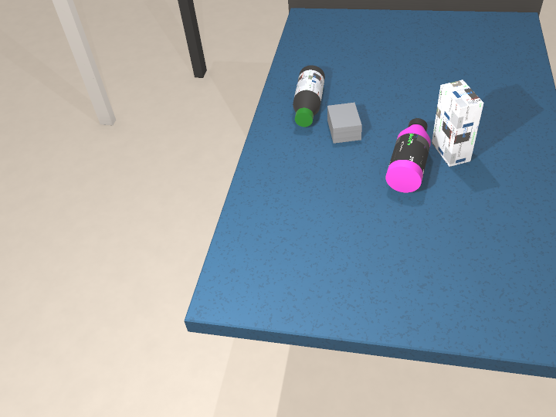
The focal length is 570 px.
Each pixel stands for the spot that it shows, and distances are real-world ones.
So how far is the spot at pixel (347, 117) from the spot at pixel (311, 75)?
4.7 in
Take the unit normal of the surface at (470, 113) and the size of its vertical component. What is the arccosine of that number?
90°
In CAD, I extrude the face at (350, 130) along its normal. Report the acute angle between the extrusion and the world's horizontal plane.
1°
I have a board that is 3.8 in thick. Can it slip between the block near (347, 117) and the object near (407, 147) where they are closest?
no
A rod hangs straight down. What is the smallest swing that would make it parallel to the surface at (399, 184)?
0°
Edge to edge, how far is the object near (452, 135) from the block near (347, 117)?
4.4 in
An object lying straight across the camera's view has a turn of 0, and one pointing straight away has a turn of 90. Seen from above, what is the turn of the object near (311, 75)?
81°
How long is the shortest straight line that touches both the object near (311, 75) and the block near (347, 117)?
0.6 in
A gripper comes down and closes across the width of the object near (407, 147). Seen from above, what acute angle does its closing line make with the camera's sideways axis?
24°
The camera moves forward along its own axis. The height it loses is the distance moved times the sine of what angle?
47°
